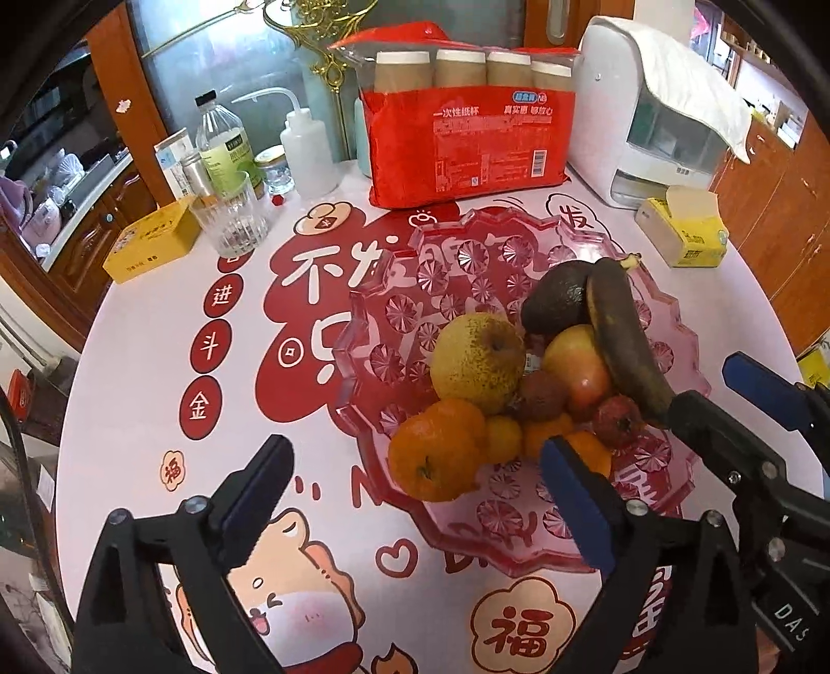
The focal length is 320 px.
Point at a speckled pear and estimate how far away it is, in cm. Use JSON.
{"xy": [478, 358], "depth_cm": 18.5}
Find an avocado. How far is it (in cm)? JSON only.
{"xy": [555, 301], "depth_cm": 22.2}
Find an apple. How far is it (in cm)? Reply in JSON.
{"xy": [576, 363], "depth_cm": 18.9}
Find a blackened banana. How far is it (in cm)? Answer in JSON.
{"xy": [623, 332], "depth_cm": 16.1}
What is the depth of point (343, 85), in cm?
35.6
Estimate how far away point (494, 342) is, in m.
0.19
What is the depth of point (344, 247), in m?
0.33
